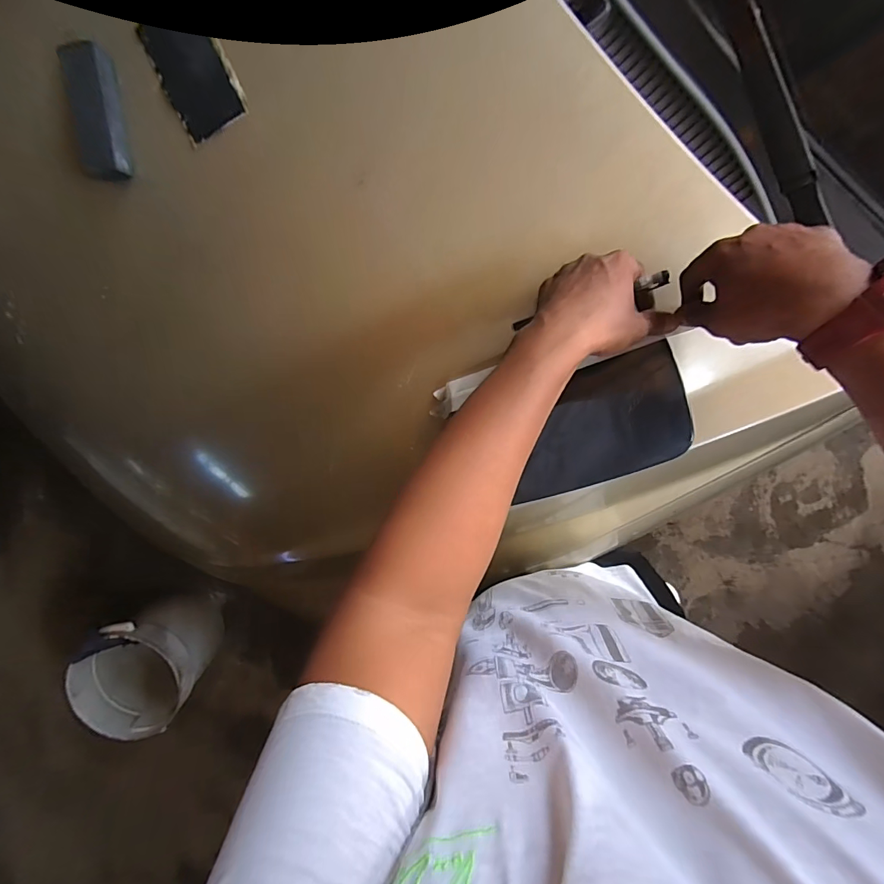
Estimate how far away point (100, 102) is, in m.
0.418
